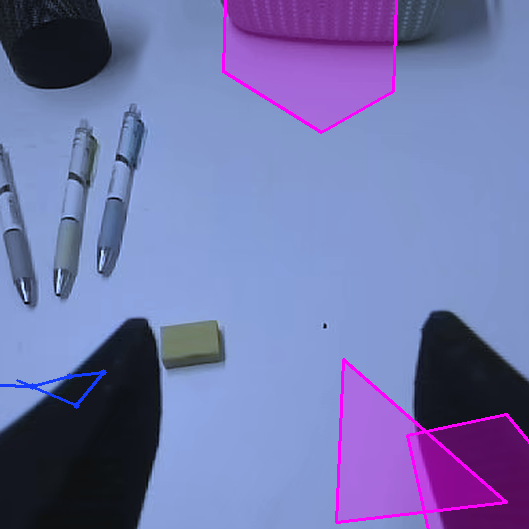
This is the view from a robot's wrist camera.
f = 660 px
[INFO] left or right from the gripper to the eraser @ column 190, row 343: left
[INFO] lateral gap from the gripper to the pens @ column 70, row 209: 5.4 inches to the left
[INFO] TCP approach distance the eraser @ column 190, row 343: 8.0 inches
